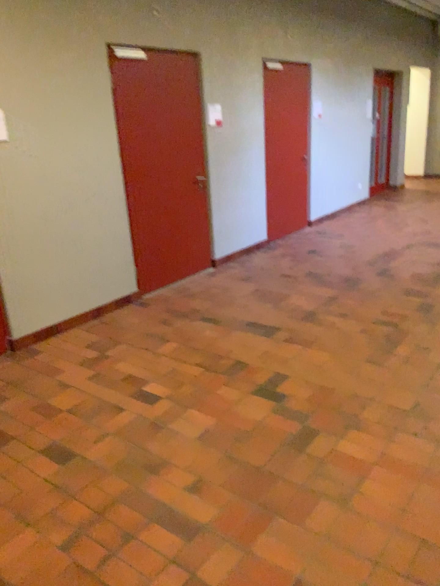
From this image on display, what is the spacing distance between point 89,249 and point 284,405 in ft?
7.20

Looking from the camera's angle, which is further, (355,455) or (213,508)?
(355,455)

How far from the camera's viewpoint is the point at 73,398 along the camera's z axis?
9.69 ft

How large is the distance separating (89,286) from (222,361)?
4.88 feet

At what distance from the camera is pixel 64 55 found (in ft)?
11.8

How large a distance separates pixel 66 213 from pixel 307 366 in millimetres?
2192

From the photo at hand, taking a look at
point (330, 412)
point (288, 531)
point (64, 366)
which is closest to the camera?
point (288, 531)

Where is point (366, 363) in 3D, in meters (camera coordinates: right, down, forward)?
(0.95, 0.50, 3.15)

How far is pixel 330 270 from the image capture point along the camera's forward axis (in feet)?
15.9

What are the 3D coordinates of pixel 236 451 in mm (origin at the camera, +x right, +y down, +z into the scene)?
(84, 809, 2395)

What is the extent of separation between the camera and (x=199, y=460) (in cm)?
235

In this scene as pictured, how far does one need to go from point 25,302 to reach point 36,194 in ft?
2.64

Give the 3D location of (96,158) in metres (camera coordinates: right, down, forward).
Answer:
(-1.01, -1.06, 4.00)

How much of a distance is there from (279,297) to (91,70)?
242 cm

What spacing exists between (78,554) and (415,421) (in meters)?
1.74

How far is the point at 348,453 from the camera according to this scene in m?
2.31

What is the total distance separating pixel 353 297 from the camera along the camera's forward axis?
4223mm

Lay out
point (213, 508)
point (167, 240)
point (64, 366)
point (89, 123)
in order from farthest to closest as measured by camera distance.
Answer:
point (167, 240), point (89, 123), point (64, 366), point (213, 508)

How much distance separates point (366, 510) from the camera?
6.48 feet

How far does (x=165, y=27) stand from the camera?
4.33m

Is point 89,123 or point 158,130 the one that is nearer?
point 89,123

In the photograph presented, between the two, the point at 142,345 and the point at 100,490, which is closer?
the point at 100,490

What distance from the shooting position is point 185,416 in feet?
8.89
